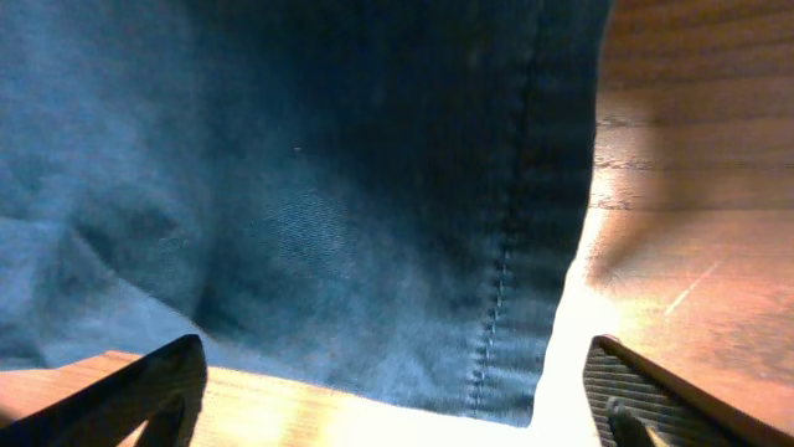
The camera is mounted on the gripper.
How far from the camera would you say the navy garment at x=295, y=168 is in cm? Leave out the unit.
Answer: 10
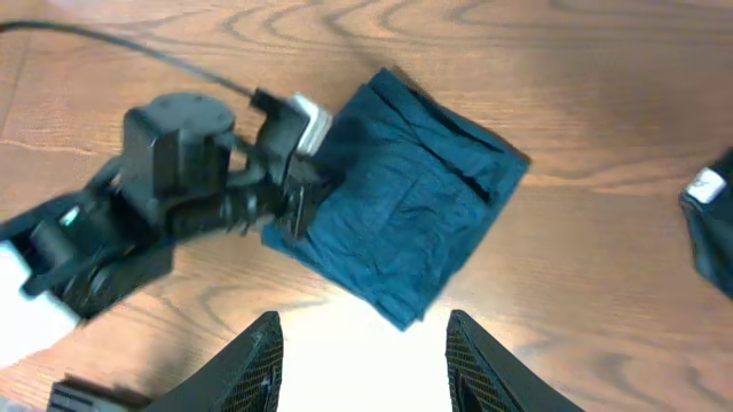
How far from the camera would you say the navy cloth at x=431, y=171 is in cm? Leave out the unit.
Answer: 47
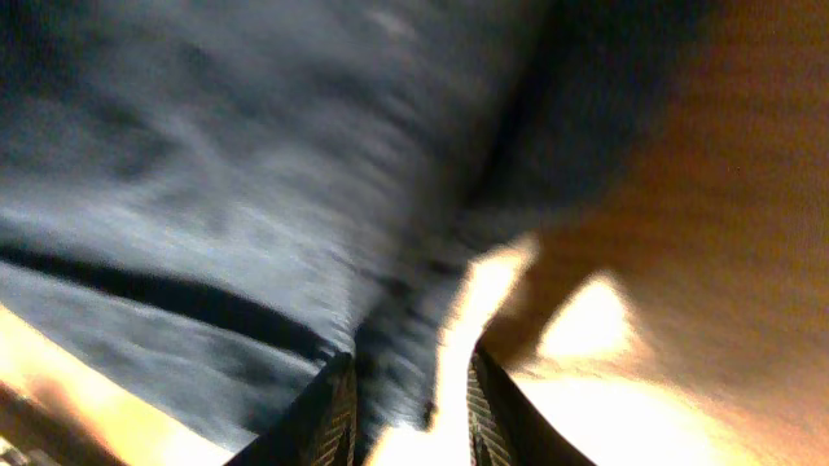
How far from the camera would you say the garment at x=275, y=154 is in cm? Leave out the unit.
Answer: 10
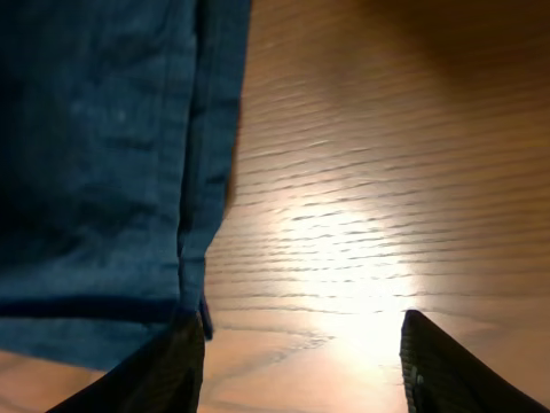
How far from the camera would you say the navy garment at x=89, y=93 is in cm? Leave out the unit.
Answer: 17
